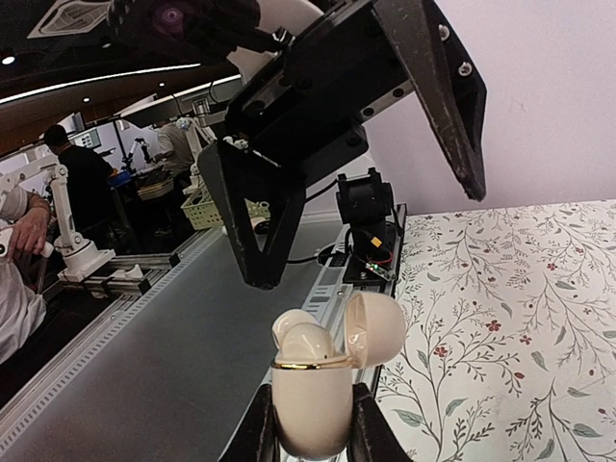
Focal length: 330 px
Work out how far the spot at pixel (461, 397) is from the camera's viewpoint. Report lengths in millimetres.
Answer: 271 mm
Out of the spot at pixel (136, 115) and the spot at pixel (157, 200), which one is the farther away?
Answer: The spot at pixel (157, 200)
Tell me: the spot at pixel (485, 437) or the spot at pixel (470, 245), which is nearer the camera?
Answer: The spot at pixel (485, 437)
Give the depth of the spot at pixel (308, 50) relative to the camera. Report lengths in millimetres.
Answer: 123 mm
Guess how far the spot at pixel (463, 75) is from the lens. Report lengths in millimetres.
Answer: 114 mm
